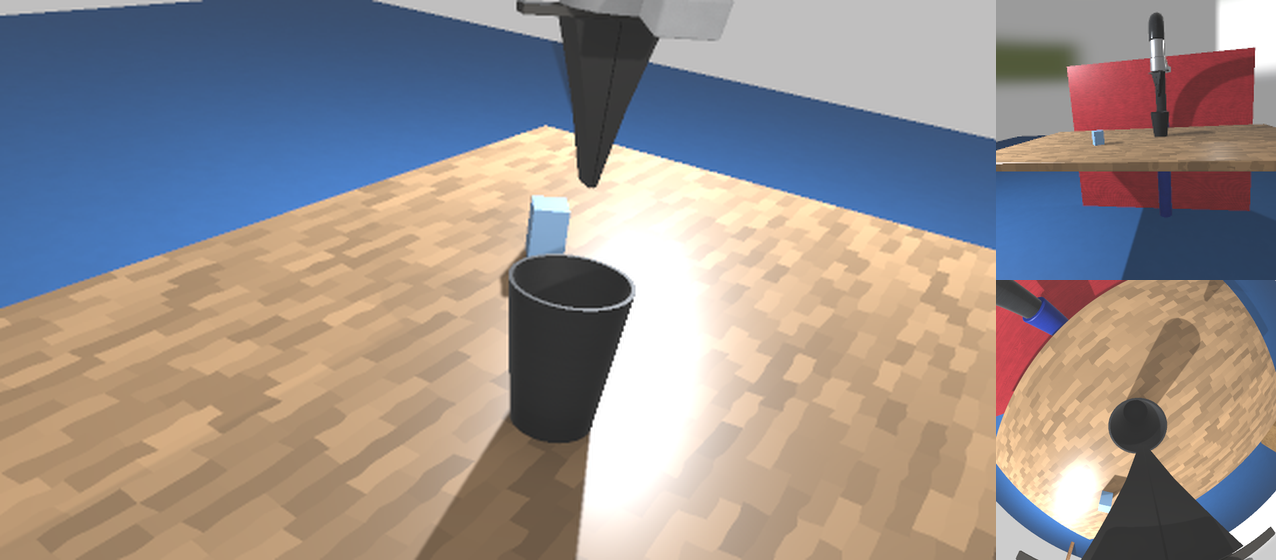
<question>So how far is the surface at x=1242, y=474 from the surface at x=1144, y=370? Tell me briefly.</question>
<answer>Measured point to point, the surface at x=1242, y=474 and the surface at x=1144, y=370 are 1936 mm apart.</answer>
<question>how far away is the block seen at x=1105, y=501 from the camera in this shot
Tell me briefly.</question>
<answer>The block seen at x=1105, y=501 appears at a camera distance of 320 mm.</answer>
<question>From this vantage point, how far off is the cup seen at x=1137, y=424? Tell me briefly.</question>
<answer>The cup seen at x=1137, y=424 appears at a camera distance of 290 mm.</answer>
